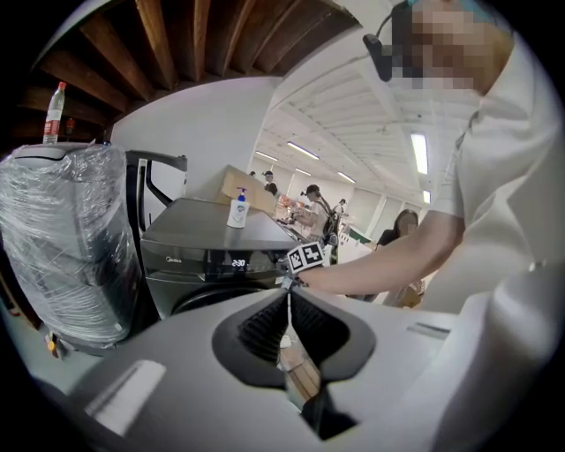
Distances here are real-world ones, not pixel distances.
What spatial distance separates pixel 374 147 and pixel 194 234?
3.55 meters

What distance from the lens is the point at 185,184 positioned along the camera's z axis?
1140 millimetres

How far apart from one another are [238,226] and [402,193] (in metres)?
5.74

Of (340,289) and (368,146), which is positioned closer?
(340,289)

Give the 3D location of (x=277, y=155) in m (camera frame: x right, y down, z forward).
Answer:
(-0.358, -2.768, 5.055)

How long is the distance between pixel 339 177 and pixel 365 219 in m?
1.98

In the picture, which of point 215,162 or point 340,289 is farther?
point 215,162

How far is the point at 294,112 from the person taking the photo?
2221 mm

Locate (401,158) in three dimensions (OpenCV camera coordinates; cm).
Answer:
(251.5, -142.5, 217.7)

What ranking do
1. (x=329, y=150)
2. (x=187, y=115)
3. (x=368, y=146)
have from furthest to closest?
(x=329, y=150), (x=368, y=146), (x=187, y=115)

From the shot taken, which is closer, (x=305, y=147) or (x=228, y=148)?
(x=228, y=148)

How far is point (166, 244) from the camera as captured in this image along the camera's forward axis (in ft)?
0.96

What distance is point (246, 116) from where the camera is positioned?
1.39 metres

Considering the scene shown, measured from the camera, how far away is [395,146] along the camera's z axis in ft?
6.29

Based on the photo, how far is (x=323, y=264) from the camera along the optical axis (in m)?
0.36

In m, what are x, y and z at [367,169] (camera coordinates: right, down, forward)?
(2.704, -1.810, 3.819)

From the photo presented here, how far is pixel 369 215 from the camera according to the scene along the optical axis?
458.7 centimetres

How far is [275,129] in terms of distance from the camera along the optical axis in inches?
142.25

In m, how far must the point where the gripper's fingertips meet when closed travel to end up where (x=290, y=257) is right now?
0.28

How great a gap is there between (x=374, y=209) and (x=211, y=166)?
207.99 inches

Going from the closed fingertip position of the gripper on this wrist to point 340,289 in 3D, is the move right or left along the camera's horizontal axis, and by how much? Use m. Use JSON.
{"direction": "right", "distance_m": 0.123}

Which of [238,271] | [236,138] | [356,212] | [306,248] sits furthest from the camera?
[356,212]

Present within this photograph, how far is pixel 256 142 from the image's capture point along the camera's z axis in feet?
5.40

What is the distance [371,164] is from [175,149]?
4.57 metres

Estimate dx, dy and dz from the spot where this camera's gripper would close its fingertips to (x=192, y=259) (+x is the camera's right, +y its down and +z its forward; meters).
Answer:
(-0.287, 0.054, 0.230)

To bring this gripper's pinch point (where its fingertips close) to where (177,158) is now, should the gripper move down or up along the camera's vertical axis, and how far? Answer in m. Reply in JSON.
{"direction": "up", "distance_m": 0.632}

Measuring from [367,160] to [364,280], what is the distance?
13.791 feet
